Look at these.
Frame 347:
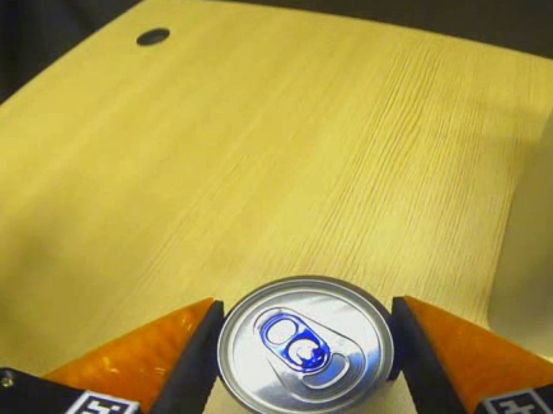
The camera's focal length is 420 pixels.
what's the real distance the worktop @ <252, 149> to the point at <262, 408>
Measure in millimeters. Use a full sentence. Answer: The straight-line distance between the worktop @ <252, 149> and the point at <262, 408> is 311 mm.
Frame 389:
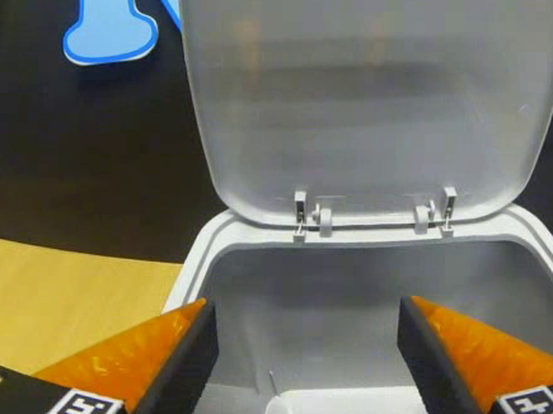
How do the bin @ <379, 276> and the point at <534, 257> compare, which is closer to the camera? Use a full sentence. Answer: Of the bin @ <379, 276> and the point at <534, 257>, the one in front from the camera's view is the point at <534, 257>.
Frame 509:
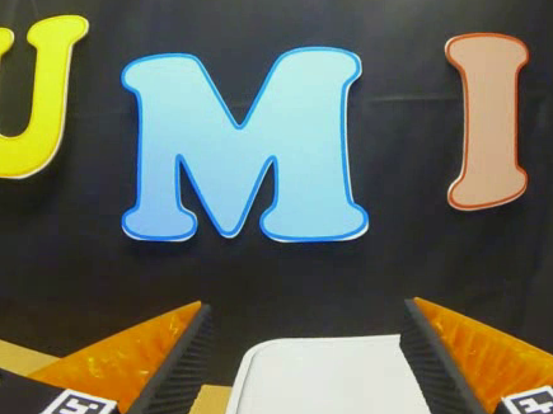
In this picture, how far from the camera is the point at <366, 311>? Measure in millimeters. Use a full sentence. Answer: In camera coordinates, the point at <366, 311> has a depth of 615 mm.
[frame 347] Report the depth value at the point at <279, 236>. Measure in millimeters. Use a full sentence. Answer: The z-distance from the camera to the point at <279, 236> is 336 mm.
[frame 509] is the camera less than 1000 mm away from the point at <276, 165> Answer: yes
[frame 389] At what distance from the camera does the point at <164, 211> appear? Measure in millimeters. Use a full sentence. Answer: Measured from the camera, the point at <164, 211> is 543 mm away.
